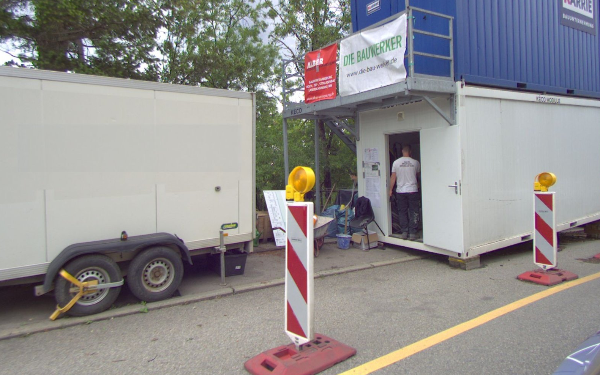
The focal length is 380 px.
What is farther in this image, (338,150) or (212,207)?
(338,150)

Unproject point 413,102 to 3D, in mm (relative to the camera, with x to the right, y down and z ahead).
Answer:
(2080, -1503, 7017)

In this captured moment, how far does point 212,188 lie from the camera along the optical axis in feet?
16.3

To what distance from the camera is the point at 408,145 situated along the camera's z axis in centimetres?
732

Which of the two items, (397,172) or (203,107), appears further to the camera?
(397,172)

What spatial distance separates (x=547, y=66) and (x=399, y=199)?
4.03 metres

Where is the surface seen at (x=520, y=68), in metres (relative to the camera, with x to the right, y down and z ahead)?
(4.14, -2.15, 7.27)

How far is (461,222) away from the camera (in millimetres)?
6269

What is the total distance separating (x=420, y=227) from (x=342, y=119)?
2.55m

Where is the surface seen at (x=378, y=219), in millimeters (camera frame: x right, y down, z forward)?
(1616, 636, 7991)

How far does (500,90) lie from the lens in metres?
6.86

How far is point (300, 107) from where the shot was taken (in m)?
7.91

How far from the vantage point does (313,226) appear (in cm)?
715

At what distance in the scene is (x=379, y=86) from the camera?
6122 mm

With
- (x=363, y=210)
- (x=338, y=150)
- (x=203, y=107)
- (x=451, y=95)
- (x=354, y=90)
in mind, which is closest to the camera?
(x=203, y=107)

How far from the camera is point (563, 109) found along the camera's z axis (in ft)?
27.1

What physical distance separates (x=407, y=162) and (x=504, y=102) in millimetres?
1973

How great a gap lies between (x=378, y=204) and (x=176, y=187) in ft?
15.0

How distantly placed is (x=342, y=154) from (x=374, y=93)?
790cm

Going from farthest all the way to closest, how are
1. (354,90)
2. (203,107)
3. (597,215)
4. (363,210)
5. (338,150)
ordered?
(338,150) > (597,215) > (363,210) > (354,90) > (203,107)

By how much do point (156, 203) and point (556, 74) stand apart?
8210mm

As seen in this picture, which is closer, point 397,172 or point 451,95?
point 451,95

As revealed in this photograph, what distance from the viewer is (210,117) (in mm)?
4850
